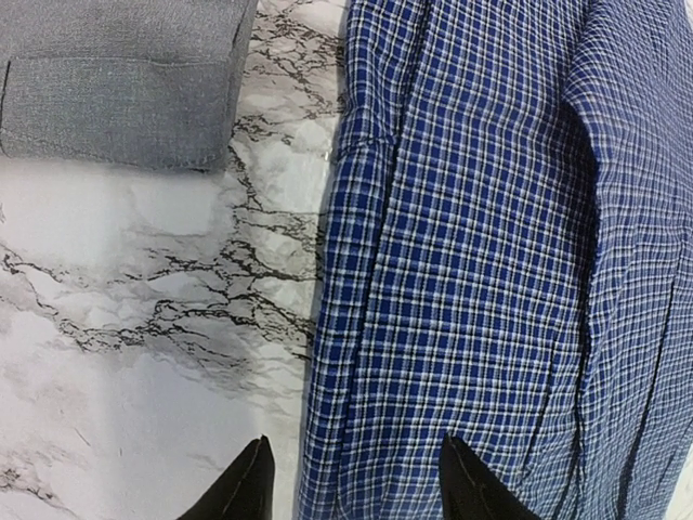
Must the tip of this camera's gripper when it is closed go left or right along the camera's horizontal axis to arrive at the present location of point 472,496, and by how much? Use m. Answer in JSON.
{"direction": "right", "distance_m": 0.024}

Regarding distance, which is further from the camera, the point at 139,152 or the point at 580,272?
the point at 580,272

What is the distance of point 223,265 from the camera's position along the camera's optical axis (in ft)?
0.381

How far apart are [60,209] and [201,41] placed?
0.078m

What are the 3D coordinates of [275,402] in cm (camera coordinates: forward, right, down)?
(12.1, -2.7, 4.8)

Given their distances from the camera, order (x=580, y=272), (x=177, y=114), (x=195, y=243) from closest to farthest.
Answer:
1. (x=177, y=114)
2. (x=195, y=243)
3. (x=580, y=272)

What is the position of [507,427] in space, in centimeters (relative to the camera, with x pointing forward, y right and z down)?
(12.9, 6.2, 6.4)

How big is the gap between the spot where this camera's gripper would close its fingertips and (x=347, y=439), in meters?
0.025

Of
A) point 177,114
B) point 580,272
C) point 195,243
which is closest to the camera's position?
point 177,114

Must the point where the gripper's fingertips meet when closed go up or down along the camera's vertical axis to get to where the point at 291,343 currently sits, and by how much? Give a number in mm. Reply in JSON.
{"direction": "up", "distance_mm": 27}

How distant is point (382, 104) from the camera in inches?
4.70

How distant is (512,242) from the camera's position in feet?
0.430

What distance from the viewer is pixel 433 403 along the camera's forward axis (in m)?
0.122

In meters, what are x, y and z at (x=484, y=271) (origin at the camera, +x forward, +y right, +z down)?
(0.128, 0.048, 0.001)

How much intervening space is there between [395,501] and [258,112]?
0.151 metres

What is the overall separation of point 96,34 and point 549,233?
177 mm

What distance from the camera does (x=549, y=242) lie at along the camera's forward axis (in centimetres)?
13.5

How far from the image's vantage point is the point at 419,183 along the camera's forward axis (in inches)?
4.79

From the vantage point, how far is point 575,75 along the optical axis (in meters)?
0.123

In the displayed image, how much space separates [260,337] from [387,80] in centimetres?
10.1

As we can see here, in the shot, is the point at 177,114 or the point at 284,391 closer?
the point at 177,114

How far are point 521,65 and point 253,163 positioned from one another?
0.117 meters

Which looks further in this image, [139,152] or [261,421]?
[261,421]

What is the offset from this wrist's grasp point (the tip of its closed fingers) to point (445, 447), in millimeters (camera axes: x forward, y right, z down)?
(-7, 23, -6)

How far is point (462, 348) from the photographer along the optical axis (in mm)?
125

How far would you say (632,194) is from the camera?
0.134 meters

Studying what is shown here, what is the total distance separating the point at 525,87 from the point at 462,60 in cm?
3.0
